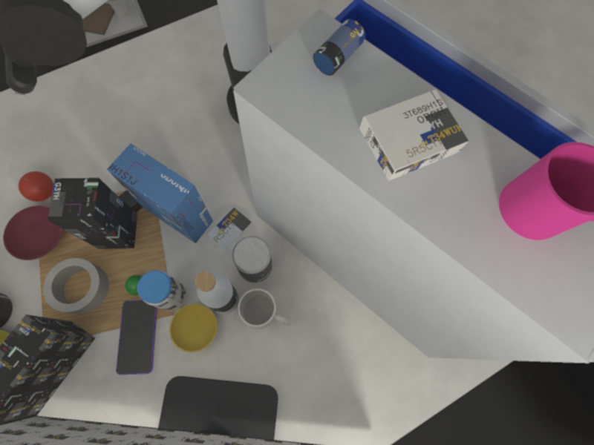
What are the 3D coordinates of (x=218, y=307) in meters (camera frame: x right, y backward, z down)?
(-0.140, -0.715, 0.152)

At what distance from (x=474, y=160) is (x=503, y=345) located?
23.8 cm

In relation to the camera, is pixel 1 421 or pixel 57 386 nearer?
pixel 1 421

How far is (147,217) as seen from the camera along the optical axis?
0.886 meters

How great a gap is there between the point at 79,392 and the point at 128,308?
0.179 meters

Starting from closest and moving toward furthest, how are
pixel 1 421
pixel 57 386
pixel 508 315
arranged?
pixel 508 315, pixel 1 421, pixel 57 386

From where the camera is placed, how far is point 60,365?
0.733 m

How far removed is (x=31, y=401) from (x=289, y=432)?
1.537ft

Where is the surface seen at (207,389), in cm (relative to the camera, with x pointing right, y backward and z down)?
(-17.3, -77.5, 32.4)

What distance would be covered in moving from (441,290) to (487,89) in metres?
0.267

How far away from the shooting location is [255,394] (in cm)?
77.5

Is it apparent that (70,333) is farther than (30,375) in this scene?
Yes

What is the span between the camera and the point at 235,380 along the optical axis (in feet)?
2.596

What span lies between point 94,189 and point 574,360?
0.720m

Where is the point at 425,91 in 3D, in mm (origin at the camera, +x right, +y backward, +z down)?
(155, -480, -158)

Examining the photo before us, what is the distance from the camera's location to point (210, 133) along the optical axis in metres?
0.959

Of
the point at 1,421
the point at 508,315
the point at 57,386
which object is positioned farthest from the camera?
the point at 57,386

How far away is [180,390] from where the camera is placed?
2.535 ft

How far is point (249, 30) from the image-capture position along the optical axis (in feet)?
2.320

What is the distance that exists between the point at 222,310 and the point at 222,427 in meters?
0.220

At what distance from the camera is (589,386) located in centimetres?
154.9

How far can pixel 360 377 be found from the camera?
0.800 meters

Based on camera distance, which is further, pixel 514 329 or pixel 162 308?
pixel 162 308
